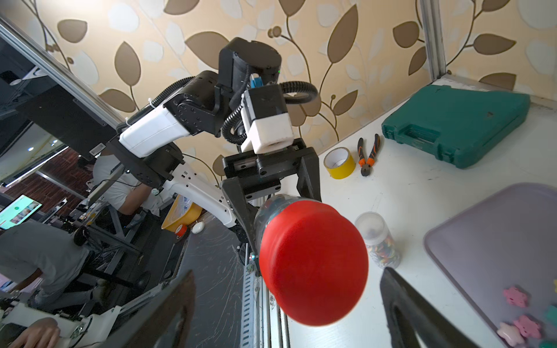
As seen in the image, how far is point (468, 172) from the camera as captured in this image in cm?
42.0

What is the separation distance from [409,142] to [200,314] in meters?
0.775

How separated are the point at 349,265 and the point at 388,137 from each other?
0.596m

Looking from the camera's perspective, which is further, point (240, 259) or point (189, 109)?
point (240, 259)

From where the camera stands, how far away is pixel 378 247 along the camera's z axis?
33.7 cm

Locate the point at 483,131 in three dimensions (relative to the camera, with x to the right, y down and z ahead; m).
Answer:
(0.414, -0.074, 0.403)

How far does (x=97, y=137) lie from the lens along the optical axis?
2.472 ft

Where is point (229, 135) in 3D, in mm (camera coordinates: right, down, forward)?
(-75, -45, 274)

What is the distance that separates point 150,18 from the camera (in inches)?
22.14

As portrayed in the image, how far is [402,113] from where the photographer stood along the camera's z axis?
570 mm

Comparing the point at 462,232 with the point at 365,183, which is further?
the point at 365,183

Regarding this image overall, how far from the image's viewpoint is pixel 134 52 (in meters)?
0.600

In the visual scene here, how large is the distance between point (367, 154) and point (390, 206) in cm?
19.9

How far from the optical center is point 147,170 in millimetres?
418

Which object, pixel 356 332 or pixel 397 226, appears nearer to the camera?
pixel 356 332

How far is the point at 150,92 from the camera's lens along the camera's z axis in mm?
664

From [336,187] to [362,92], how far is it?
360mm
